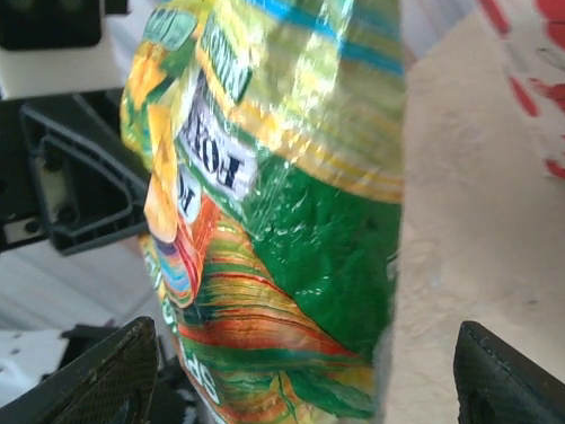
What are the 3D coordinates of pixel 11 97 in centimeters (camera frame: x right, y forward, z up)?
(-11.7, 19.5, 5.0)

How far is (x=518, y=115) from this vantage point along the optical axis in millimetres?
429

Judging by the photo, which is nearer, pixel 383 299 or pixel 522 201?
pixel 383 299

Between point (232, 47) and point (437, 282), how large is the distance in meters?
0.345

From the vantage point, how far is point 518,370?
7.3 cm

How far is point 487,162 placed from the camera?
0.419 metres

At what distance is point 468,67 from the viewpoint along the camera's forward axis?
1.774ft

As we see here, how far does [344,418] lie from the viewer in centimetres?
8.4

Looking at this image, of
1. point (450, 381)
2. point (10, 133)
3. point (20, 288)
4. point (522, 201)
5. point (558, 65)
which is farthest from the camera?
point (20, 288)

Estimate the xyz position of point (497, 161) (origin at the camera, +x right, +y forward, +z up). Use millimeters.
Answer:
(205, 411, 48)

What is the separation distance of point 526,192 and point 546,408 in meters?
0.352

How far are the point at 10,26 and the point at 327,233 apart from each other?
0.551 ft

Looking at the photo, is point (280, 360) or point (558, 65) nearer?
point (280, 360)

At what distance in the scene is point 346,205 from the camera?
6.7 centimetres

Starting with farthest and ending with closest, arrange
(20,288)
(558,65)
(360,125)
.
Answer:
(20,288)
(558,65)
(360,125)

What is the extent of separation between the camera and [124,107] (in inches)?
6.00

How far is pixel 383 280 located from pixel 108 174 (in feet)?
0.375

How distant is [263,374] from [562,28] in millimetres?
203

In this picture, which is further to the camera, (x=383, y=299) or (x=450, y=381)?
(x=450, y=381)

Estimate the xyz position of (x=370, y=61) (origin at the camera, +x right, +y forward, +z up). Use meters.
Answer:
(0.013, 0.062, 0.021)

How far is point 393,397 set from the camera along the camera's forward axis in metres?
0.338

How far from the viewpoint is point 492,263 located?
34.9cm

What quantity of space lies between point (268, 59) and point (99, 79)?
0.534ft
